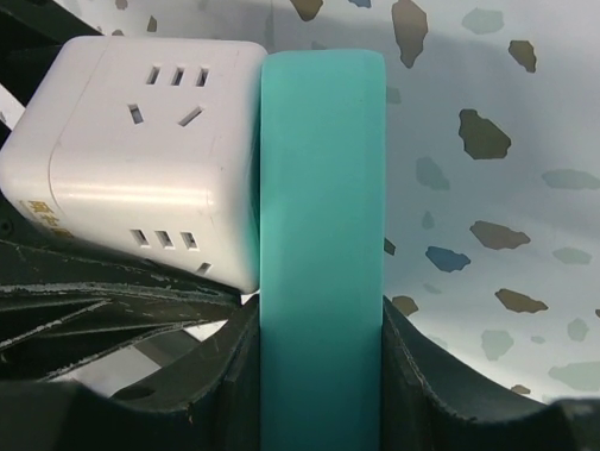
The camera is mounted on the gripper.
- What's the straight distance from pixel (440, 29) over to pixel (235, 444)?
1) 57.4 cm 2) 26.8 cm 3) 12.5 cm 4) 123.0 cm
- 3
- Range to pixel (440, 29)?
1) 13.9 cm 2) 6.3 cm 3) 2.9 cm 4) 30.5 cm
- 1
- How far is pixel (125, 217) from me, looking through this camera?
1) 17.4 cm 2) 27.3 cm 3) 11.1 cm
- 3
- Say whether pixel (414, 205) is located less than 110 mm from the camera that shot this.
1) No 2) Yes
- 1
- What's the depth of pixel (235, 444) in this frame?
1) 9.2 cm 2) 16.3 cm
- 1
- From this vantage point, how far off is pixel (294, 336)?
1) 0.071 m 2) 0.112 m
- 2
